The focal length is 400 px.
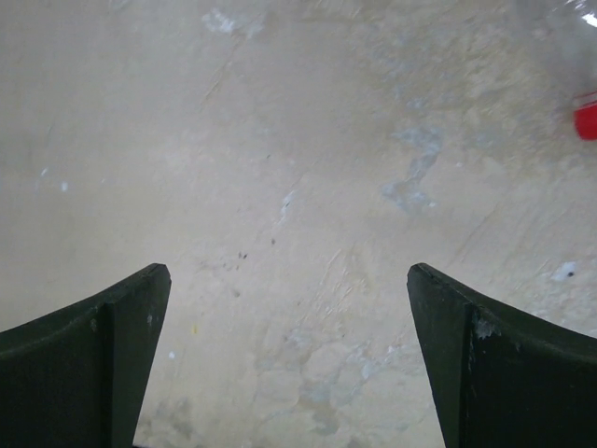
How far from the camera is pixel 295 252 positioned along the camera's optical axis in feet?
0.968

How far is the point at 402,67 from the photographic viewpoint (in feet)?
0.851

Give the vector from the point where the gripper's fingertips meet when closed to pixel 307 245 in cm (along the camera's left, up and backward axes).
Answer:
(-1.0, 0.2, -14.3)

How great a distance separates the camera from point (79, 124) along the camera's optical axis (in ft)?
1.026

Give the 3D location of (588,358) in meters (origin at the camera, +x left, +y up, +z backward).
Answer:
(-0.046, -0.021, -0.064)

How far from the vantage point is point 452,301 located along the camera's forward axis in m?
0.110

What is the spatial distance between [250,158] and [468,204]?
15.2 centimetres

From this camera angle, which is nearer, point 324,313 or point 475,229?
point 475,229

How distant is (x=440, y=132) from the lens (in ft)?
0.858

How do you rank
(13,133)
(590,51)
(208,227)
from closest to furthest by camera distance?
(590,51), (208,227), (13,133)

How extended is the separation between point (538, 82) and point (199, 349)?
0.306 m

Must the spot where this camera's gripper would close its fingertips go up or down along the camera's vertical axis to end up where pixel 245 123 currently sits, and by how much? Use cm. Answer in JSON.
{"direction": "up", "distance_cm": 8.9}

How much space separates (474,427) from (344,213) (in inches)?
7.65

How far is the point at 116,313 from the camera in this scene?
0.339 ft

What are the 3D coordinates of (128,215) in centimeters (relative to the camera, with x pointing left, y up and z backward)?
(13.6, 0.7, -31.8)

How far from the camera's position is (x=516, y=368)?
0.079 metres

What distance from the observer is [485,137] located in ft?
0.842

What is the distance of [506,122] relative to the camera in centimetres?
25.3

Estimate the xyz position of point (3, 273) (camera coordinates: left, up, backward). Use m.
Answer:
(0.267, -0.044, -0.354)

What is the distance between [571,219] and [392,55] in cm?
15.4

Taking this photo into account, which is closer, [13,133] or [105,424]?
[105,424]

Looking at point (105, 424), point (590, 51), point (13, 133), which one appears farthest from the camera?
point (13, 133)

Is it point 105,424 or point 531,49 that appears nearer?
point 105,424

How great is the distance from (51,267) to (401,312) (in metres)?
0.293

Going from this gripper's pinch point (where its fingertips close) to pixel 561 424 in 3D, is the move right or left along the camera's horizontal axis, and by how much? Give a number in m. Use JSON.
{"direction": "right", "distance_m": 0.048}

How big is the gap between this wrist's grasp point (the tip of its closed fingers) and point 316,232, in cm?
14.2

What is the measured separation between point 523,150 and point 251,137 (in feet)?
0.586
